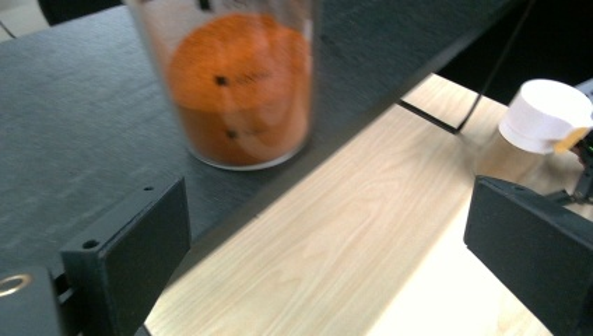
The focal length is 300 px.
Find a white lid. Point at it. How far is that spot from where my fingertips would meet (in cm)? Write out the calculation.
Where the fingertips would meet: at (322, 188), depth ≈ 11.4 cm
White lid: at (546, 122), depth ≈ 25.8 cm
Forward = object depth − fingertip depth = 25.8 − 11.4 = 14.4 cm
Right of the fingertips ≈ 20.4 cm
Down from the fingertips ≈ -4.7 cm
Distance = √(forward² + right² + down²) = √(14.4² + 20.4² + (-4.7)²) = 25.4 cm
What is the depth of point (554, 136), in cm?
26.2
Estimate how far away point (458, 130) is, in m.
0.41
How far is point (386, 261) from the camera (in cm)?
29.2
